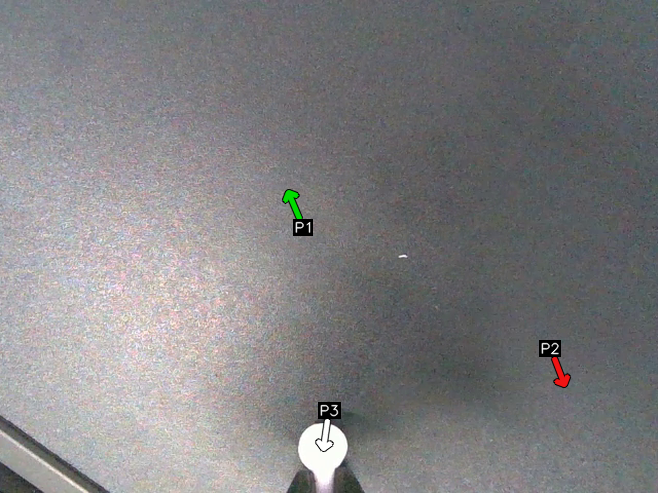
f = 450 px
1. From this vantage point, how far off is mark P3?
0.11 m
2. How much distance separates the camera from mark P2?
0.12 m
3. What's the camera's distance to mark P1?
0.12 m
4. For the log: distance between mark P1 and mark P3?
0.07 m
